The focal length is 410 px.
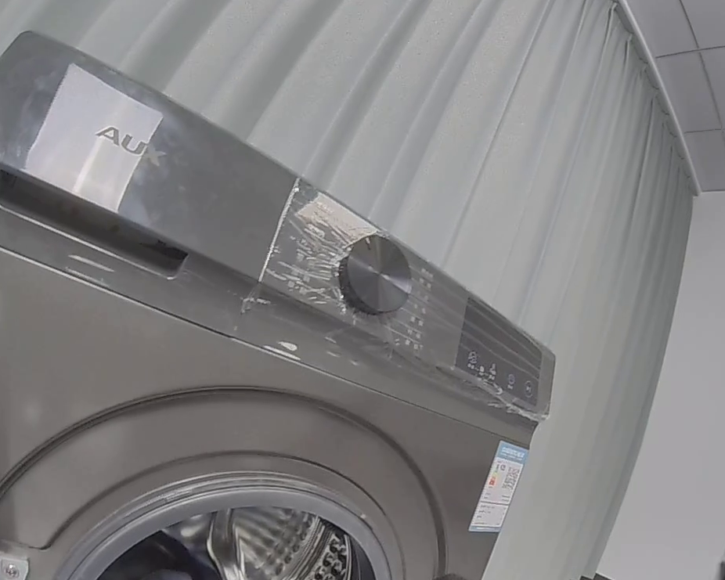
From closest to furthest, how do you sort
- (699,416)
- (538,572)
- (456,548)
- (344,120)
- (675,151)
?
(456,548) < (344,120) < (538,572) < (699,416) < (675,151)

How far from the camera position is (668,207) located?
7.006 feet

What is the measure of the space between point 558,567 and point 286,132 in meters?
2.15

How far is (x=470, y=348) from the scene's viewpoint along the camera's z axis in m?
0.37

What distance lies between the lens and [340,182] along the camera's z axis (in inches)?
37.31

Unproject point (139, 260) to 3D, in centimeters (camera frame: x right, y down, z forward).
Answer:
(-13.3, -2.2, 23.8)

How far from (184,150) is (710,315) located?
292.8 centimetres

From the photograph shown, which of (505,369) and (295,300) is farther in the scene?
(505,369)

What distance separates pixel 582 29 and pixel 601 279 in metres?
1.14

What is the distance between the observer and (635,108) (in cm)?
183.5

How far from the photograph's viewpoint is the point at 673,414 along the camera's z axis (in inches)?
75.31

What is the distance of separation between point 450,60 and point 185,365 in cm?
117.9

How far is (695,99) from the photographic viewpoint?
192.8 centimetres

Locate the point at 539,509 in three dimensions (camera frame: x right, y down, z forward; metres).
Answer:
(0.725, 0.897, 1.404)

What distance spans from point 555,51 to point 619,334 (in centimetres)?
130.3

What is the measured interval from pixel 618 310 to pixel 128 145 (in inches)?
78.05

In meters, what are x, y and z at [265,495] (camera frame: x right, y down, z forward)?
(-0.076, 0.146, 0.273)

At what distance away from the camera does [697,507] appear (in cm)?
154.5

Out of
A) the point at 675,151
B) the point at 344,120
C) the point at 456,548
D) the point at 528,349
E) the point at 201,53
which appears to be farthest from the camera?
the point at 675,151

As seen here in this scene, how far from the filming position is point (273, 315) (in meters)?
0.28

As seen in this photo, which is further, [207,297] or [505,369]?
[505,369]

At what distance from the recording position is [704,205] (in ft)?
7.94

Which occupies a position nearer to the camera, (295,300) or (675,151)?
(295,300)
